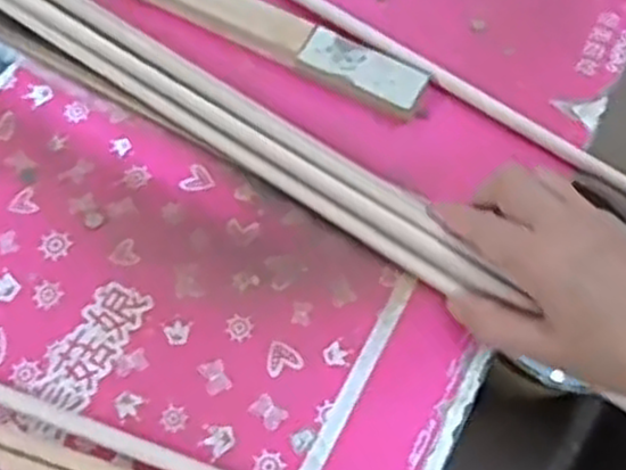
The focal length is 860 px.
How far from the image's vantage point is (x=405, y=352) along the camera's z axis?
0.483 m

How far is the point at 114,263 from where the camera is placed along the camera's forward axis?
0.500 m

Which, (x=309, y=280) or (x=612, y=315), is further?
(x=309, y=280)

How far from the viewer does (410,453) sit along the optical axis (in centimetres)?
45.7

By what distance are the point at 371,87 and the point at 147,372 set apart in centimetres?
22.4

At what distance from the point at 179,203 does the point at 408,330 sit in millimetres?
155

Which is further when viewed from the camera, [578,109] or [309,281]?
[578,109]

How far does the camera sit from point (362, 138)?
1.815 ft

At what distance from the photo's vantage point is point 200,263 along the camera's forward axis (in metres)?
0.502

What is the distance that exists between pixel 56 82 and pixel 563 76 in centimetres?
33.2

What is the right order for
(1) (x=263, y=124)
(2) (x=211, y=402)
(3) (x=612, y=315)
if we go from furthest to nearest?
(1) (x=263, y=124), (2) (x=211, y=402), (3) (x=612, y=315)

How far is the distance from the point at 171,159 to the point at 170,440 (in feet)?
0.569

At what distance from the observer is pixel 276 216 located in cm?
51.5

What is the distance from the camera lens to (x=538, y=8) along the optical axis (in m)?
0.599

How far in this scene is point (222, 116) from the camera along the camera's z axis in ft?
1.739

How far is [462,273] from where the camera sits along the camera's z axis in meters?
0.487

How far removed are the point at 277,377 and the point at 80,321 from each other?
116 mm

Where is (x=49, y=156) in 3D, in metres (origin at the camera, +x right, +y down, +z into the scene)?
(-0.164, -0.049, 0.528)

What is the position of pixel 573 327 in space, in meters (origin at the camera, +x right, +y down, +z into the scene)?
(0.127, 0.045, 0.435)

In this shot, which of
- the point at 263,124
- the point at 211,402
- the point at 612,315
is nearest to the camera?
the point at 612,315

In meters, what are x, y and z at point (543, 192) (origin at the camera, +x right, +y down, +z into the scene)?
(0.122, -0.023, 0.465)

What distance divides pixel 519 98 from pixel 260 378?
247 millimetres
